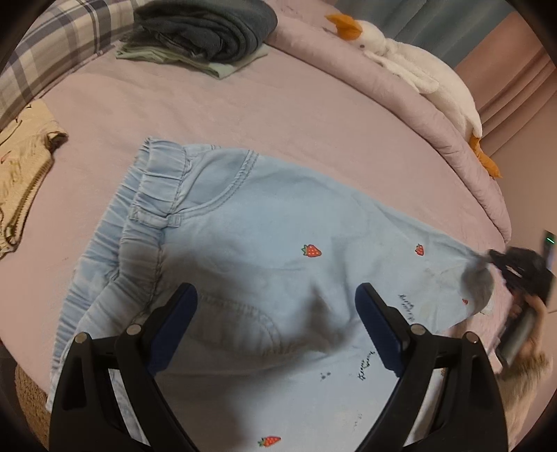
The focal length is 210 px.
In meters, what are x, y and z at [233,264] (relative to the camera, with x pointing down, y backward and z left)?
(0.026, -0.147, 0.032)

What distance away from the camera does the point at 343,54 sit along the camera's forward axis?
1.116ft

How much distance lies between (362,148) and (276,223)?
0.20 m

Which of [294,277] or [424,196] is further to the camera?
[424,196]

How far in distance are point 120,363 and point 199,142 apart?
196 millimetres

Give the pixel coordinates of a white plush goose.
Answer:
(411, 59)

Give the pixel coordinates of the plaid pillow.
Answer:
(45, 52)

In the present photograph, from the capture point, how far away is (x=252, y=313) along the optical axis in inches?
5.40

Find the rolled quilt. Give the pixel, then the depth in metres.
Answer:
(435, 115), 0.409 metres

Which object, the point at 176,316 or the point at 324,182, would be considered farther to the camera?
the point at 324,182

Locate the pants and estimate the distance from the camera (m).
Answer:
(265,250), 0.163 m

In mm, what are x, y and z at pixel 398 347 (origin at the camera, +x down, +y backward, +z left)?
(45, -62, -45)

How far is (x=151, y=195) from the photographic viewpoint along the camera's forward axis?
0.12 metres

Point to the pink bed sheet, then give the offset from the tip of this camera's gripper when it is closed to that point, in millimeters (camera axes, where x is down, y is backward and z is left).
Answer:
[296, 115], offset (-187, -132, -24)

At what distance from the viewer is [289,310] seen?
148 millimetres

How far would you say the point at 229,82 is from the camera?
24.8cm

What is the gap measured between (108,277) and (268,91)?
0.981 ft

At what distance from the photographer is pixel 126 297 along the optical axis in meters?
0.10

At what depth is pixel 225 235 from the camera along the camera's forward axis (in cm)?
15.4

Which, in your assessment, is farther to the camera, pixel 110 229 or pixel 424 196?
pixel 424 196

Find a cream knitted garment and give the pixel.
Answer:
(21, 174)

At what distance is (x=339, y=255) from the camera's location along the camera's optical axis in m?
0.18

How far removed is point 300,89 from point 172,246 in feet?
1.03
